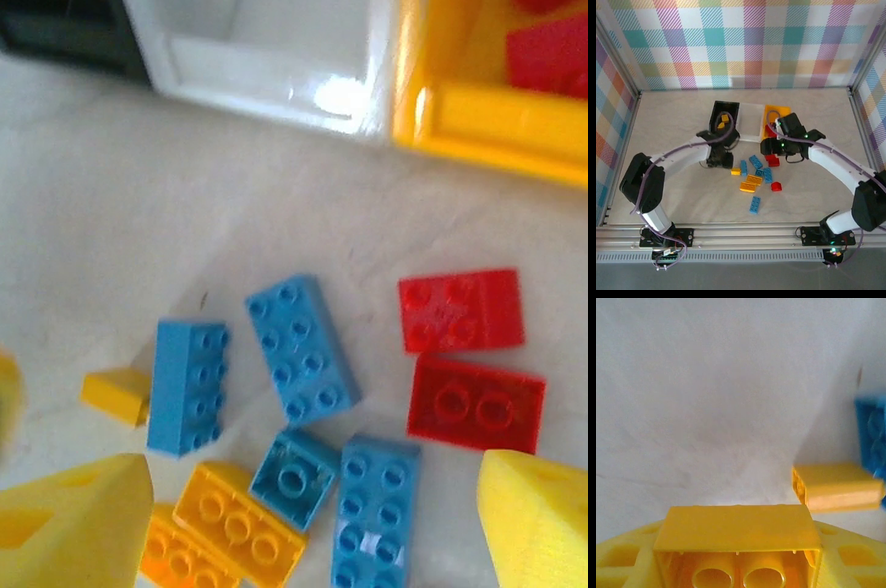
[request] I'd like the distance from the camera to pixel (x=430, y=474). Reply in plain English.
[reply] Close to 8.3 inches.
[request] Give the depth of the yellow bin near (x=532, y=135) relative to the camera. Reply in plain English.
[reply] Maybe 6.3 inches.
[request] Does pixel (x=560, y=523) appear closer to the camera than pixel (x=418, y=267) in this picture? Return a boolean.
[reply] True
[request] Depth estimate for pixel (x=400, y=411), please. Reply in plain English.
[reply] Estimated at 8.5 inches.
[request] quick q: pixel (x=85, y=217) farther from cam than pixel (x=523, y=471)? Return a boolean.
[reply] True
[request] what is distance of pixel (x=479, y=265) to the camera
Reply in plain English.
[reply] Estimated at 8.0 inches.
